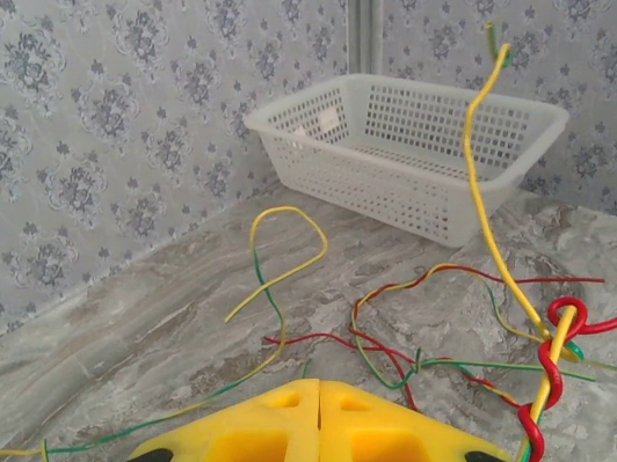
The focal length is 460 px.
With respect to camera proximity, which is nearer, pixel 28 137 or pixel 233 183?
pixel 28 137

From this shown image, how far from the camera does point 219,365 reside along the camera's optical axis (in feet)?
1.300

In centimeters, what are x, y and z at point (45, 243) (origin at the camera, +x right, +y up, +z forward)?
(-27.2, -1.3, 47.0)

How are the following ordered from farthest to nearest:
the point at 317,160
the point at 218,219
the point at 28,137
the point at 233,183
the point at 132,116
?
1. the point at 233,183
2. the point at 218,219
3. the point at 317,160
4. the point at 132,116
5. the point at 28,137

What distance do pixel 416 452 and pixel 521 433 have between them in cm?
31.4

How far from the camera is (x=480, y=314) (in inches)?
16.81

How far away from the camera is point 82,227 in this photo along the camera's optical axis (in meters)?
0.494

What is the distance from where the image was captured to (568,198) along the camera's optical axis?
2.115 feet

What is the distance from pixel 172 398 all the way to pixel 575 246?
44.8 centimetres

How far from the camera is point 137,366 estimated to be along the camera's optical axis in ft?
1.315

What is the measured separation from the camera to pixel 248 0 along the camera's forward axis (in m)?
0.561

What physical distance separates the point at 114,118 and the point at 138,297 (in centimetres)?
19.1

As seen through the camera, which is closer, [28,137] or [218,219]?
[28,137]

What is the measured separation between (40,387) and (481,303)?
1.334ft

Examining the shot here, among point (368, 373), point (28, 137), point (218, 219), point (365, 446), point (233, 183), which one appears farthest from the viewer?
point (233, 183)

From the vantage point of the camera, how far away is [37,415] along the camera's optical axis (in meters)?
0.365

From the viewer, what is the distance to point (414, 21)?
680 mm

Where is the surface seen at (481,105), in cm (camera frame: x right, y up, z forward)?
(24.0, 17.3, 62.5)

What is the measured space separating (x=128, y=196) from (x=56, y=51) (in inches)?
6.52

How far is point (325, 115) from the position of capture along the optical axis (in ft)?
2.339

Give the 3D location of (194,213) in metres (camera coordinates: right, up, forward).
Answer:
(-0.151, 0.023, 0.606)

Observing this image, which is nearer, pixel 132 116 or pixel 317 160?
pixel 132 116

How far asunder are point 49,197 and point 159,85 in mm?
168
